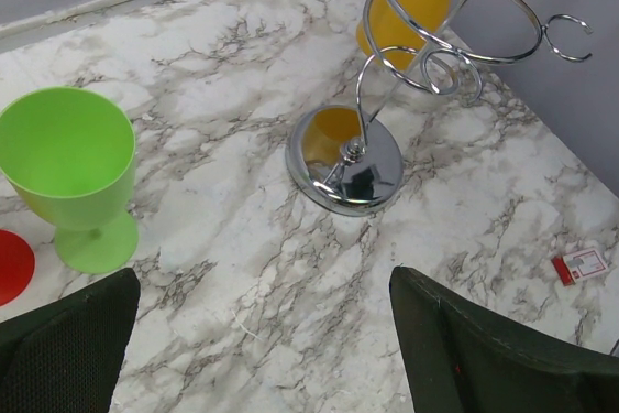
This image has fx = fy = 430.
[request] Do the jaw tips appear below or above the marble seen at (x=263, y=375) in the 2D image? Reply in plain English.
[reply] The jaw tips appear above the marble seen at (x=263, y=375) in the 2D image.
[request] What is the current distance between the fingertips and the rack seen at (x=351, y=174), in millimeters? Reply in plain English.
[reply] The gap between the jaw tips and the rack seen at (x=351, y=174) is about 370 mm.
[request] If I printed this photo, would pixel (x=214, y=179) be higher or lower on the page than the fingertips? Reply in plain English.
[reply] In the photo, pixel (x=214, y=179) appears higher than the fingertips.
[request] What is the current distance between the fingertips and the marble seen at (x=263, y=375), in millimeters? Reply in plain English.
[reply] The gap between the jaw tips and the marble seen at (x=263, y=375) is about 285 mm.
